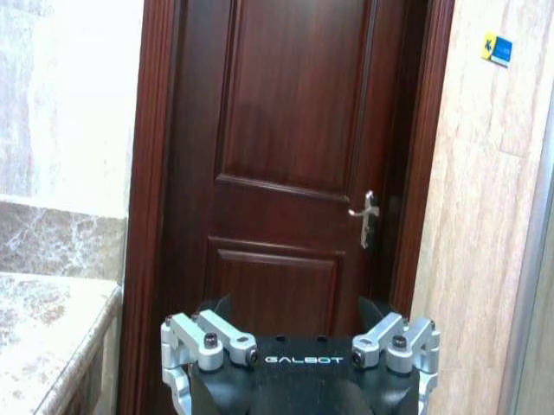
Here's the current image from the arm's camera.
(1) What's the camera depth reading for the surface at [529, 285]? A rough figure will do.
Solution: 1010 millimeters
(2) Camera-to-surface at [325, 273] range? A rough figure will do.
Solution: 928 millimeters
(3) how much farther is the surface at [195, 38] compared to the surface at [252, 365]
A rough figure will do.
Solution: 615 millimeters
